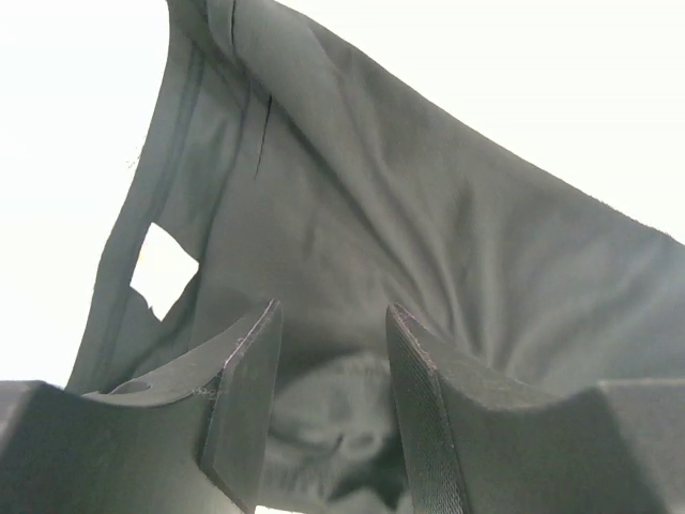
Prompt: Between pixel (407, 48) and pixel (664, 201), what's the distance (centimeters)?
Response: 14.7

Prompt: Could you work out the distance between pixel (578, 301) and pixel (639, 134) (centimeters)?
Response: 8.0

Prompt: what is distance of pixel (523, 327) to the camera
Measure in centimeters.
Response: 18.7

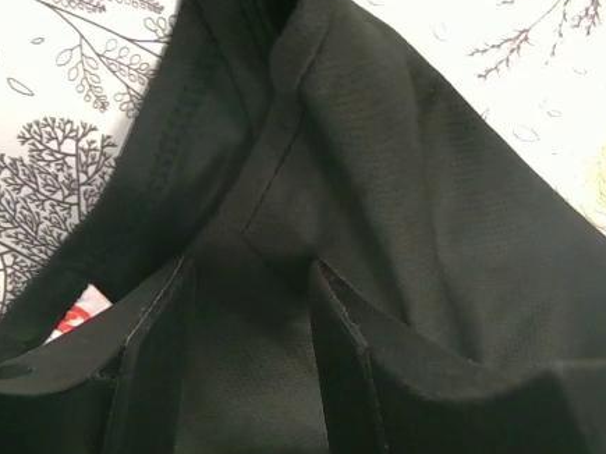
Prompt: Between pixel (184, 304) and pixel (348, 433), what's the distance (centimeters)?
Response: 5.8

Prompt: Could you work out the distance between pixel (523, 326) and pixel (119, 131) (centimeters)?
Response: 14.2

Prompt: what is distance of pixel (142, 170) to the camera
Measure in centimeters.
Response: 13.4

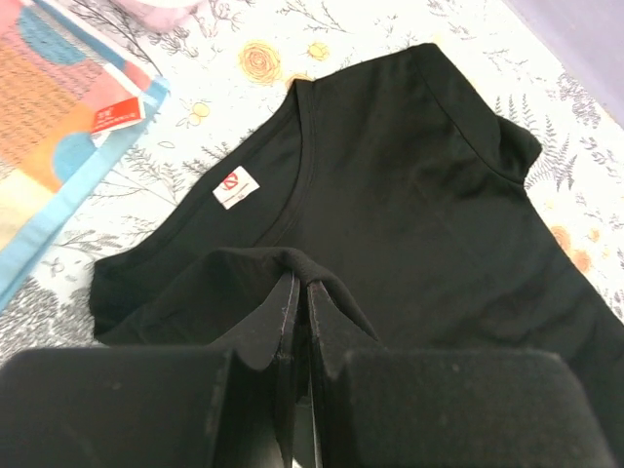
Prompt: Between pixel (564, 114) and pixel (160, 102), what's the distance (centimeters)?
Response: 42.6

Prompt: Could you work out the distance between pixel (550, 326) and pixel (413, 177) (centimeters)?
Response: 21.7

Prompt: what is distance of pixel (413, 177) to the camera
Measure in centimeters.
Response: 35.3

